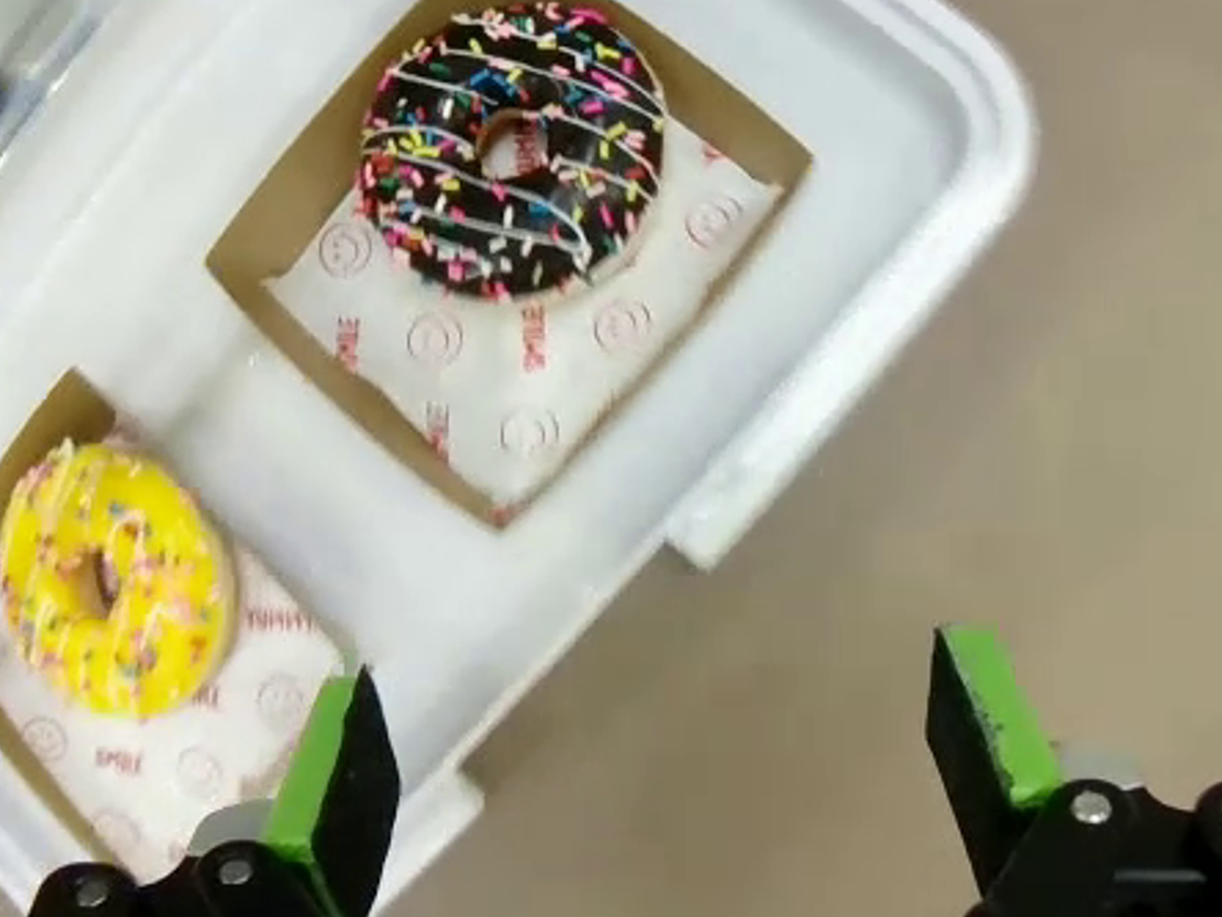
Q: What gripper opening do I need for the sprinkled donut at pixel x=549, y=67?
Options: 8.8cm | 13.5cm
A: 8.8cm
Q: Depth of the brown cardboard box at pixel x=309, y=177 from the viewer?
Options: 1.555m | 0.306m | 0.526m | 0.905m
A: 0.306m
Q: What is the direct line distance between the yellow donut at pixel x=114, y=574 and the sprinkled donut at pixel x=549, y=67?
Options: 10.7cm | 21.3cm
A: 21.3cm
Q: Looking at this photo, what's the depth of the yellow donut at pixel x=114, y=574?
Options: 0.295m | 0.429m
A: 0.295m
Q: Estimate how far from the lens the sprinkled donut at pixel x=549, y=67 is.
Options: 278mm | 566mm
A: 278mm
